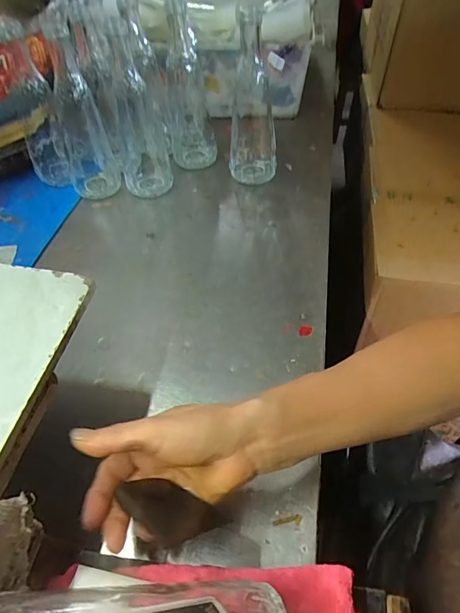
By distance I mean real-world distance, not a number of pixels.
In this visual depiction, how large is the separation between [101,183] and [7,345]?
1.238 ft

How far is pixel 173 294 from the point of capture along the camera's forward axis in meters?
0.483

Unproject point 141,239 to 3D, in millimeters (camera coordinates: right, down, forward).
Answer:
(-115, -87, 557)

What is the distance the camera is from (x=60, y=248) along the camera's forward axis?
1.801ft

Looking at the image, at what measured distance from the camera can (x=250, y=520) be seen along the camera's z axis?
12.99 inches

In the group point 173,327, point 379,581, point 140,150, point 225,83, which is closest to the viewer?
point 379,581

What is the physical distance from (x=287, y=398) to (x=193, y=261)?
27.7 cm

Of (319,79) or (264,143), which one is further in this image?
(319,79)

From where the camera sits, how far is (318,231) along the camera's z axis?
56.3 cm

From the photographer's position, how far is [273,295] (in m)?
0.488

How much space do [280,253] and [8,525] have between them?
1.339ft

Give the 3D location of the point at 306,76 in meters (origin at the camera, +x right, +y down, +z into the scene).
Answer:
(0.124, -0.372, 0.683)

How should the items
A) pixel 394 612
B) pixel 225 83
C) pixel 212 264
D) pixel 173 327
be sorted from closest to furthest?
1. pixel 394 612
2. pixel 173 327
3. pixel 212 264
4. pixel 225 83

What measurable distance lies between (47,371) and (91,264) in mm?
265

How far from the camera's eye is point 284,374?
41.8cm

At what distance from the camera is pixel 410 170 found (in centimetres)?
97.6

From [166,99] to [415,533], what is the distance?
60.4 centimetres

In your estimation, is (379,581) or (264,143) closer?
(379,581)

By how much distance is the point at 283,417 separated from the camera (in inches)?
11.08

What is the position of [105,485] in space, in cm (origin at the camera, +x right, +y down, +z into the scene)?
(-8.7, 12.5, 29.6)

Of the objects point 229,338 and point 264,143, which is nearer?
point 229,338

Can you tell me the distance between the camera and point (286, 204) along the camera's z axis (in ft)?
1.973

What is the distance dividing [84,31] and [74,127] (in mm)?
110
